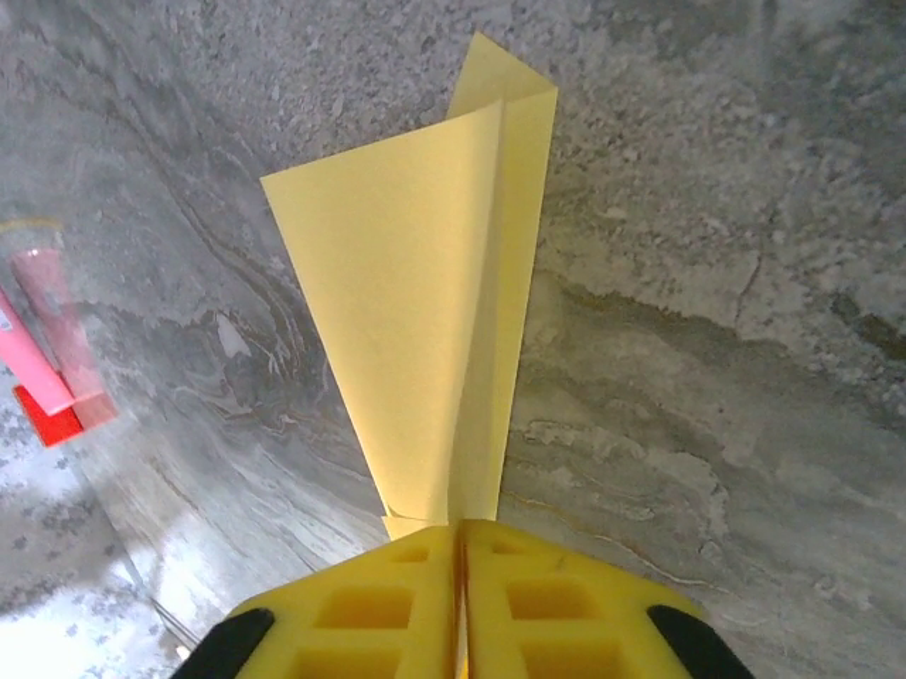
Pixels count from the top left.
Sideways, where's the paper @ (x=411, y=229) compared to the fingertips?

10 millimeters left

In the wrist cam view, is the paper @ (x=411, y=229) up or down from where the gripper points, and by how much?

43 millimeters up

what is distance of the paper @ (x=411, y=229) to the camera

117 millimeters

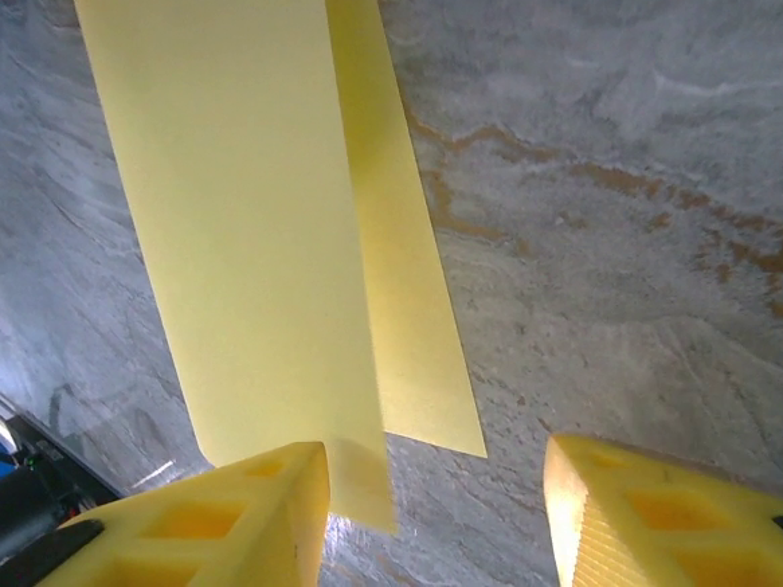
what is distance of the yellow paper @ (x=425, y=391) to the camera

115 millimeters

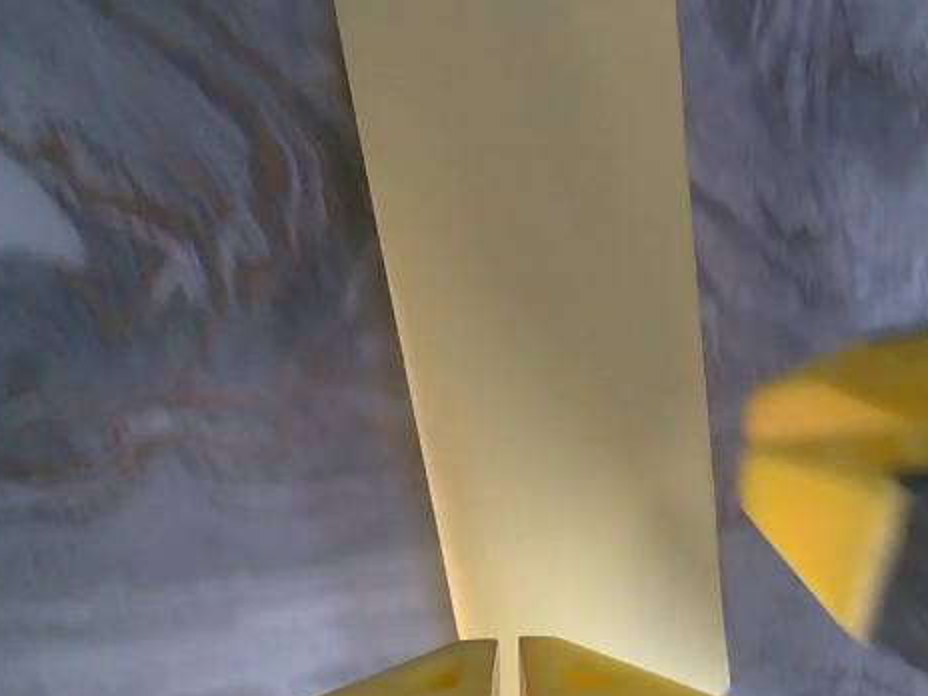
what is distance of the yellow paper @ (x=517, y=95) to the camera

160 millimeters

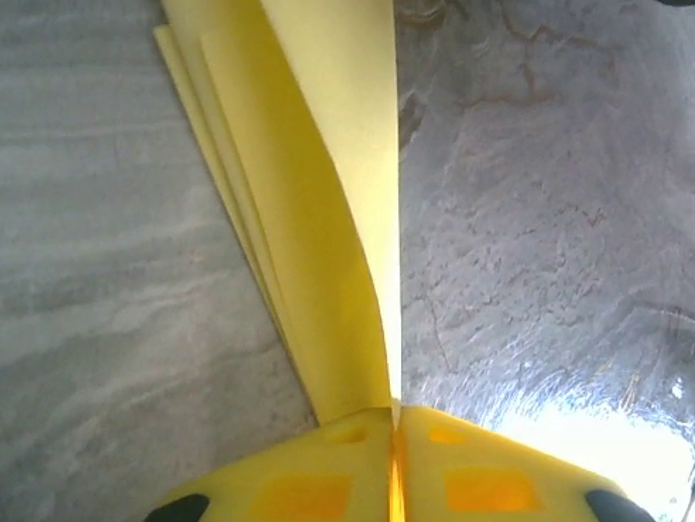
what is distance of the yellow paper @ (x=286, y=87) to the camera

81 millimeters

